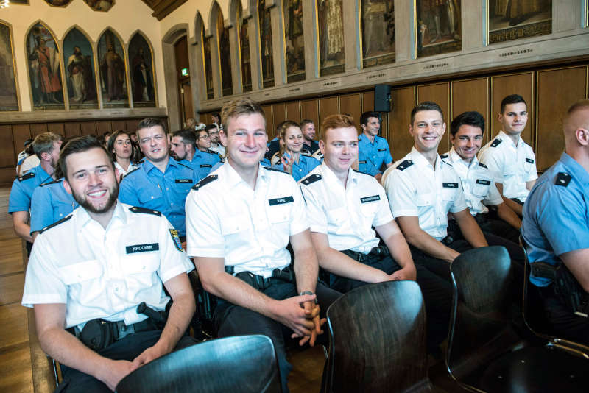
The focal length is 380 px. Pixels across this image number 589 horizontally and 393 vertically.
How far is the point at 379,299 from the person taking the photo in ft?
4.63

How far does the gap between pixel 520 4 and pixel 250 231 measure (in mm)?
6160

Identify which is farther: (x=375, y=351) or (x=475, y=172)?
(x=475, y=172)

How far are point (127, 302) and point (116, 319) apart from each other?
3.5 inches

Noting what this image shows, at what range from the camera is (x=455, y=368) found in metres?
1.60

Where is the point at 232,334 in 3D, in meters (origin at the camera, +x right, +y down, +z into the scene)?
(-0.29, 0.65, 1.77)

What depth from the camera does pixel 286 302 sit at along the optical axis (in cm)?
175

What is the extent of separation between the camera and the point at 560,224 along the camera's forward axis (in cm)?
169

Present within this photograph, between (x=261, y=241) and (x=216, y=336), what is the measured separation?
557mm

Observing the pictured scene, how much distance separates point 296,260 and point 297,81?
894cm

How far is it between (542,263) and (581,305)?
238 mm

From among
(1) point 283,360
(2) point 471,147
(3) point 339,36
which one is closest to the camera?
(1) point 283,360

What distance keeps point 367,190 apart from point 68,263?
1761mm

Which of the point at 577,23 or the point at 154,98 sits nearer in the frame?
the point at 577,23

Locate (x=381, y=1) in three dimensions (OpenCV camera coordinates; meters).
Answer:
(1.79, -4.05, 7.80)

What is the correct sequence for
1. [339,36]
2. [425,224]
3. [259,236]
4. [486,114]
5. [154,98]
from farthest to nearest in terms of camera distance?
[154,98]
[339,36]
[486,114]
[425,224]
[259,236]

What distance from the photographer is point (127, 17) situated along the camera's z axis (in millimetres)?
15266

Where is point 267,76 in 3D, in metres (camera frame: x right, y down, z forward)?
(-0.81, -3.64, 11.38)

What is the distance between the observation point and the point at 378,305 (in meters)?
1.40

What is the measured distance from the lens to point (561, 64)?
5660mm

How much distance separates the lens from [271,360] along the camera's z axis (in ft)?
3.86

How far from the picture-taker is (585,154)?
70.6 inches

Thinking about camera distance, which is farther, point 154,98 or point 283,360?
point 154,98
